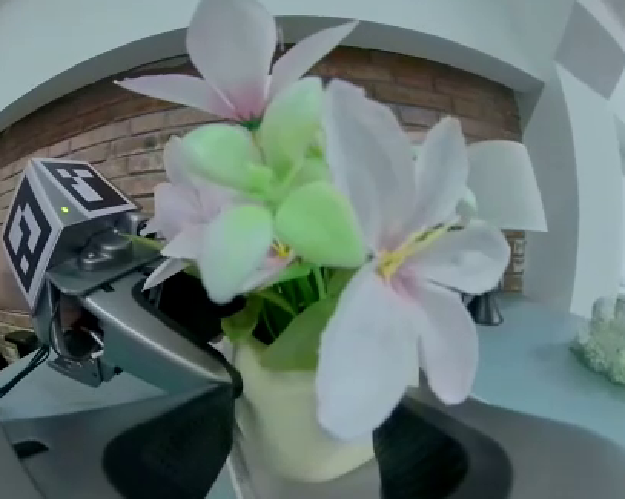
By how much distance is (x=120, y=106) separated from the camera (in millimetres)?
466

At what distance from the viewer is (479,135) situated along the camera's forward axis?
554mm

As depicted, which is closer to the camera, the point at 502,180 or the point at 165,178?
the point at 502,180

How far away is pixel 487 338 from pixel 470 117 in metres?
0.589

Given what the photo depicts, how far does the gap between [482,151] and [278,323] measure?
473 mm

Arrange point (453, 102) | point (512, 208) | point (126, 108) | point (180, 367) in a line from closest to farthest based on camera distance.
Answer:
point (180, 367) < point (512, 208) < point (126, 108) < point (453, 102)

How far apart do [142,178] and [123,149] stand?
109mm

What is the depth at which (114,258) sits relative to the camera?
0.372 feet

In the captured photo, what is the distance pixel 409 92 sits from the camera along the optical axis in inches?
20.83

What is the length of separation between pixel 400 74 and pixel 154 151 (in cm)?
66.1

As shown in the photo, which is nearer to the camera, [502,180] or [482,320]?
[502,180]

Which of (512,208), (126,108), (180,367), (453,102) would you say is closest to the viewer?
(180,367)

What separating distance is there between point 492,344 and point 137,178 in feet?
2.746

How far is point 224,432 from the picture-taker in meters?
0.073

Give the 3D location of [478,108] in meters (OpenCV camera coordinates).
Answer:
(0.483, -0.418, 0.545)

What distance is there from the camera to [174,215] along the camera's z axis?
0.285ft

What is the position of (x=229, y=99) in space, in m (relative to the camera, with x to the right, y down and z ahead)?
(-0.030, -0.057, 0.076)

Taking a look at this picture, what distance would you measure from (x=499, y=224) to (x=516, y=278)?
1.484ft

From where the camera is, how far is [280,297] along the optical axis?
93 millimetres

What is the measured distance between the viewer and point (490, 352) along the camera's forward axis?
29.4cm

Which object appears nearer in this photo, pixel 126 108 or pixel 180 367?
pixel 180 367

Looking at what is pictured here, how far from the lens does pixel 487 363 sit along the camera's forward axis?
26.7 centimetres

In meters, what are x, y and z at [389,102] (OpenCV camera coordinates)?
(0.197, -0.378, 0.529)
